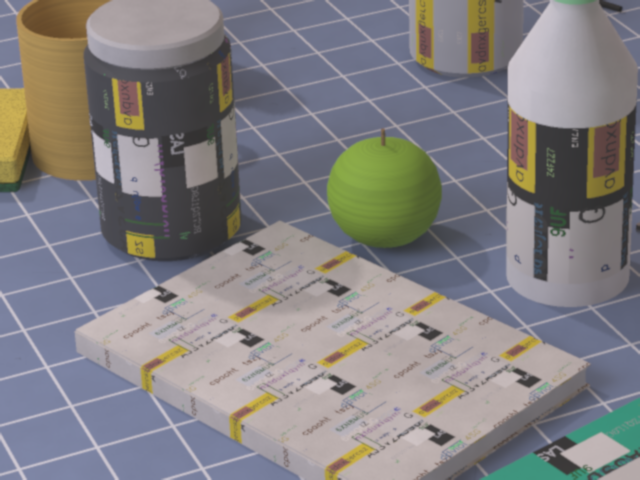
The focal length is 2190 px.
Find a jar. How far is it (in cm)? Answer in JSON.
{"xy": [163, 127], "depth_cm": 122.4}
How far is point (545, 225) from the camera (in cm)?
119.5
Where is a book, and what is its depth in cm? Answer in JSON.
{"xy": [332, 362], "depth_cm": 115.1}
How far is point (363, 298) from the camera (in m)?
1.21
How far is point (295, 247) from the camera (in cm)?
125.6
